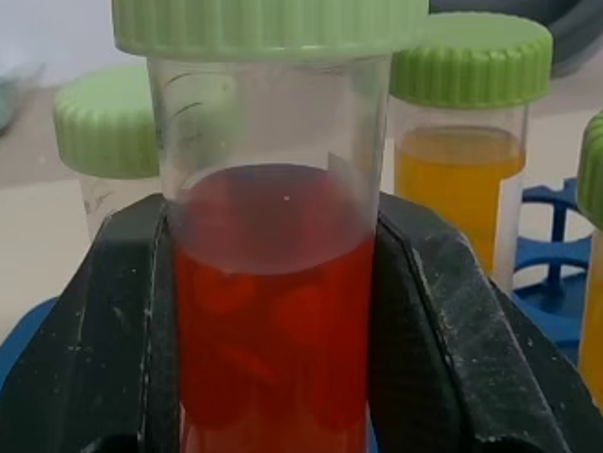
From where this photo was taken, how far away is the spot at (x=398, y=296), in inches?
3
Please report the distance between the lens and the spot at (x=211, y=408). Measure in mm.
88
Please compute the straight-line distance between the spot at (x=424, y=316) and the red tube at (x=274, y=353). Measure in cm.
2
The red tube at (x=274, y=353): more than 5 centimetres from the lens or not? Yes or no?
yes
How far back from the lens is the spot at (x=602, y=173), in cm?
11
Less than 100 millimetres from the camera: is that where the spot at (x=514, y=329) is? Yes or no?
yes
